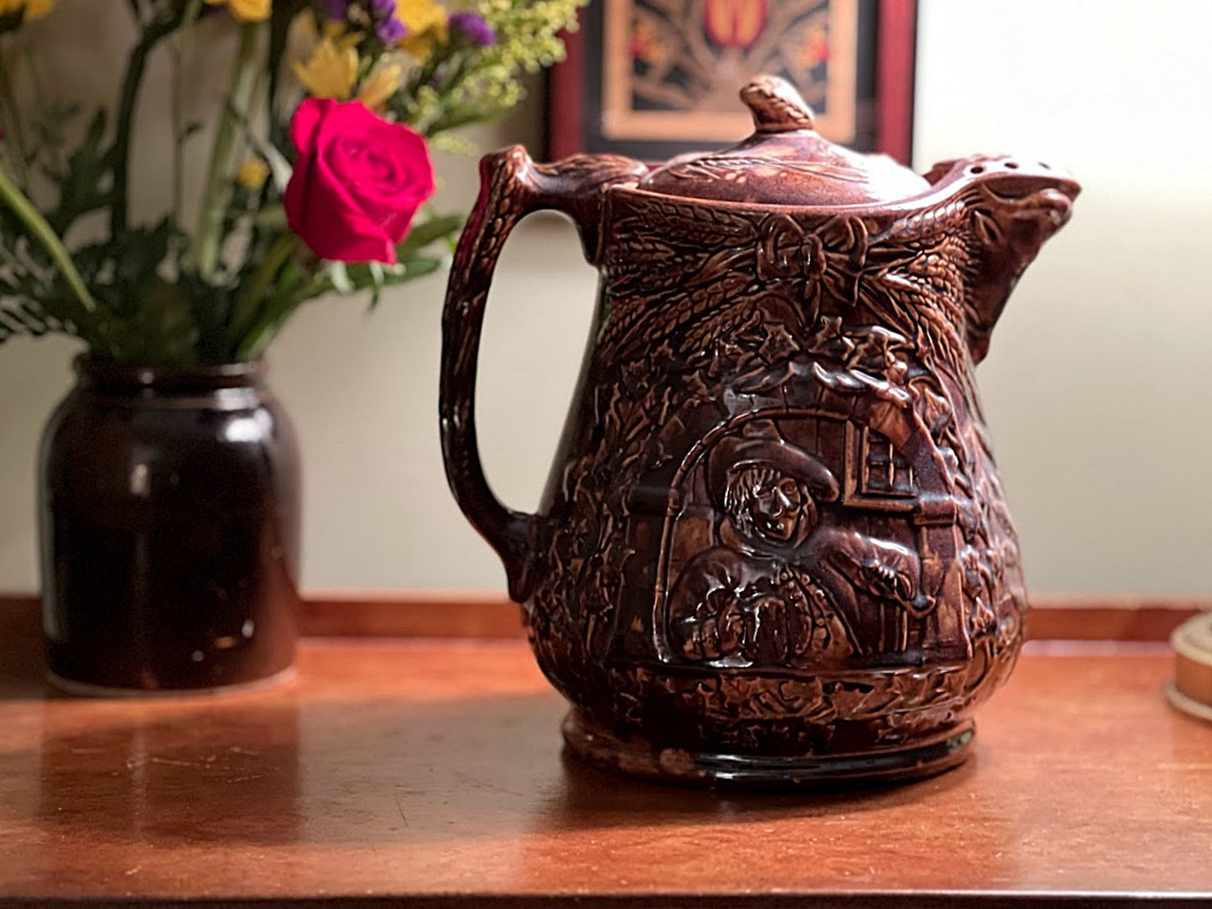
**Question:** Does the pitcher spout surpass 0.03 m in width?
**Answer:** yes

**Question:** Quick one: is the brown glazed pitcher under 0.59 m wide?
**Answer:** yes

**Question:** Decide: the pitcher spout or the pitcher handle, larger in actual size. Answer in a sentence.
**Answer:** That would be the pitcher handle.

